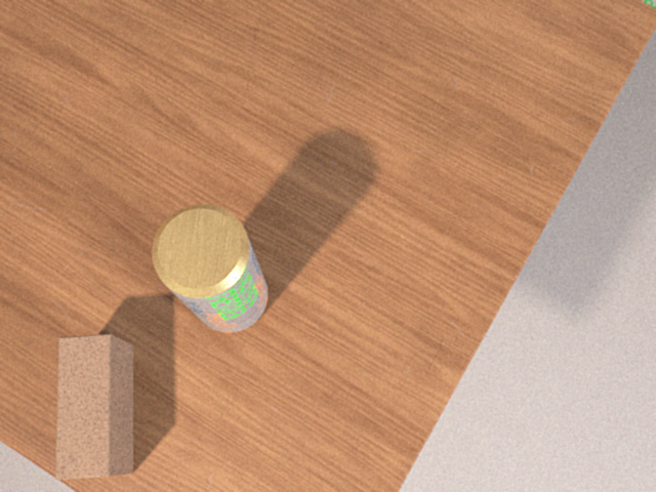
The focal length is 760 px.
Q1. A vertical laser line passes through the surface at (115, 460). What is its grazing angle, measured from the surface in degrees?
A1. about 0°

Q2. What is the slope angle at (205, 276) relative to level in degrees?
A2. about 0°

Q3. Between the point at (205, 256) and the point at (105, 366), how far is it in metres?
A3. about 0.116 m

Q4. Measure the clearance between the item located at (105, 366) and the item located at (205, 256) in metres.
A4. about 0.049 m

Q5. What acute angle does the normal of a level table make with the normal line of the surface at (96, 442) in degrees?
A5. about 0°

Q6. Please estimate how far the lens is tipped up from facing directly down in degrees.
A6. about 15°

